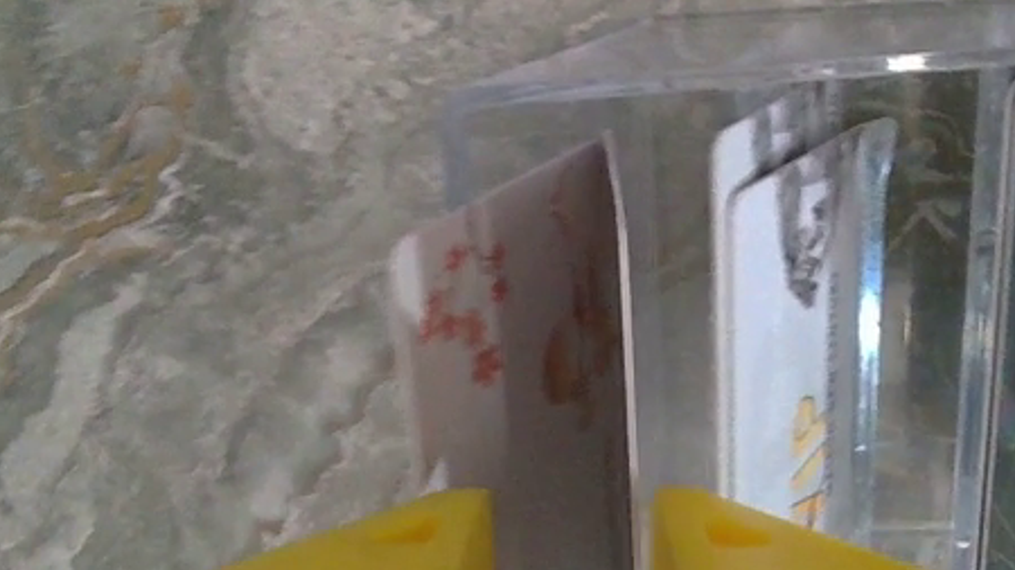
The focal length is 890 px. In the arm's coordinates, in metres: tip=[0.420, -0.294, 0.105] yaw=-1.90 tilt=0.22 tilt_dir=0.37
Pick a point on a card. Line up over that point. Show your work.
Card: pixel (513, 341)
Going straight down, the gripper lands at: (593, 428)
Gap right in the picture ≈ -0.009 m
Gap up in the picture ≈ 0.016 m
Picture right, in the arm's axes = (cos(yaw), sin(yaw)) = (cos(-1.90), sin(-1.90)) = (-0.323, -0.946)
Picture up, in the arm's axes = (-sin(yaw), cos(yaw)) = (0.946, -0.323)
Move = gap right × picture right + gap up × picture up = -0.009 × (-0.323, -0.946) + 0.016 × (0.946, -0.323) = (0.018, 0.003) m
Goal = tip + move = (0.420, -0.294) + (0.018, 0.003) = (0.438, -0.291) m
Distance to move = √(0.018² + 0.003²) = 0.018 m
Lined up before the move (within 0.02 m)? 0.018 < 0.02, so yes
